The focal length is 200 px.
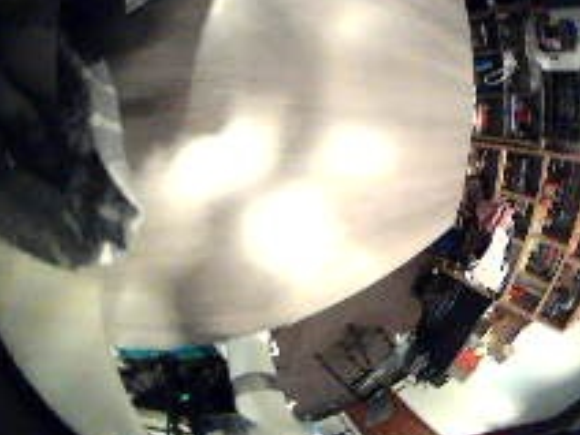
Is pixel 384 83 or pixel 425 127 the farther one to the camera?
pixel 425 127

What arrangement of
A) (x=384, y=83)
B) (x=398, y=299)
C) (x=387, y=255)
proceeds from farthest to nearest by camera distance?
(x=398, y=299)
(x=387, y=255)
(x=384, y=83)

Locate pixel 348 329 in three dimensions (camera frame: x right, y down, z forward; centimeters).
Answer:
(50.2, 108.2, 185.5)

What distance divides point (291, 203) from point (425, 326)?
3085 mm

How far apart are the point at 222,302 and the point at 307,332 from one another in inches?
63.48

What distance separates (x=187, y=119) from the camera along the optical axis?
0.208m

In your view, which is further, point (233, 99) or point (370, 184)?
point (370, 184)

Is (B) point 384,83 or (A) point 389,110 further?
(A) point 389,110

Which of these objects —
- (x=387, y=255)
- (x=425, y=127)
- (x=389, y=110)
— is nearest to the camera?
(x=389, y=110)

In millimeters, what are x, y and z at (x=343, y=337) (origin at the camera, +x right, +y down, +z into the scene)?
(459, 1186, 1890)

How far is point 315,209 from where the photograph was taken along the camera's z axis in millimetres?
302

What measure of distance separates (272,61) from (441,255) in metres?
2.090

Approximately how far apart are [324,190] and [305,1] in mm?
269

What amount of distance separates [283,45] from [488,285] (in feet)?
5.058

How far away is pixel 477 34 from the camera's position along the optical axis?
0.816 metres

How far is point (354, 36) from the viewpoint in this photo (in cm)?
20.4

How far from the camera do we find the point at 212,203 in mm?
259

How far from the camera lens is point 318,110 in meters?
0.241

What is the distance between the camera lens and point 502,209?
2.948 feet

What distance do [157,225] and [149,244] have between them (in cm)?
3.4

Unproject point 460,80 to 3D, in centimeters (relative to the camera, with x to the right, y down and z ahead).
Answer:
(37.8, -27.7, 28.2)

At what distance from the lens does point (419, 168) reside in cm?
33.4

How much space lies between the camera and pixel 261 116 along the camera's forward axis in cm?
22.8
